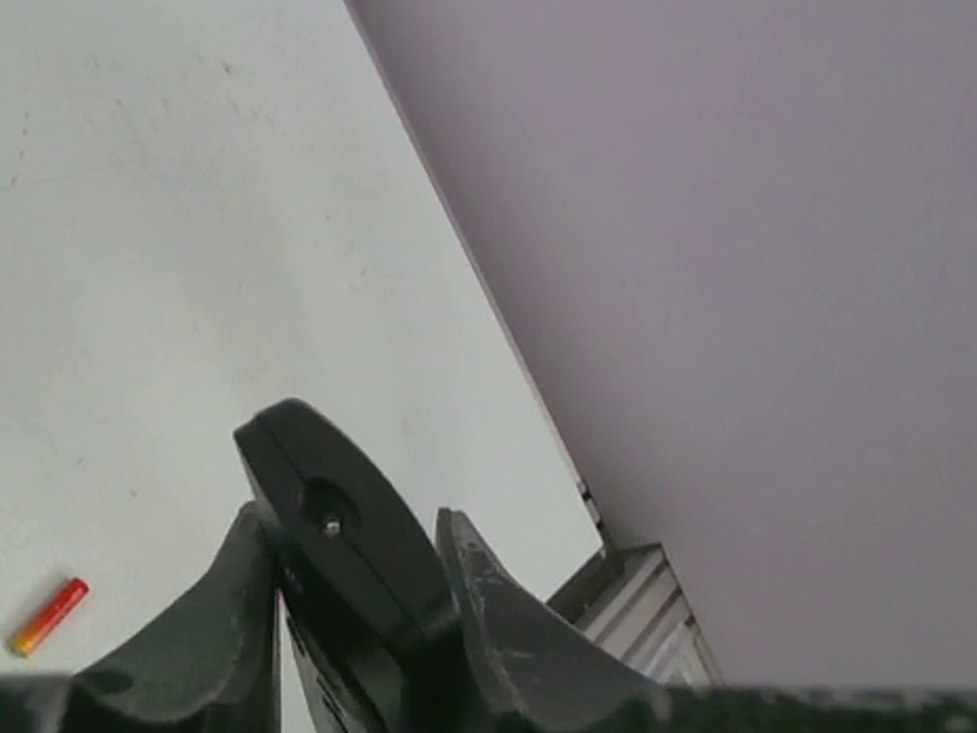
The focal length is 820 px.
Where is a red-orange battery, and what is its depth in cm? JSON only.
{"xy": [74, 589], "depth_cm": 40.0}
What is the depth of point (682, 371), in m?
0.696
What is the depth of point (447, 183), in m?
0.779
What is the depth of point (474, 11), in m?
0.711
